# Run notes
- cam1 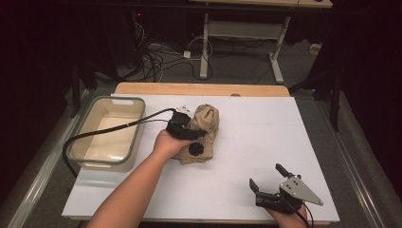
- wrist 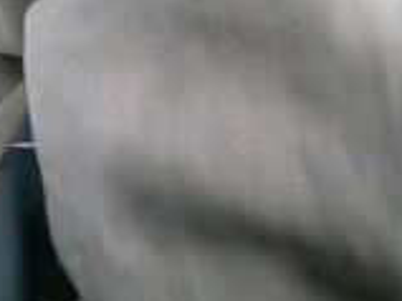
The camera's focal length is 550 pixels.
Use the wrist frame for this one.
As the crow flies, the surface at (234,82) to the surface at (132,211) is 2 cm.
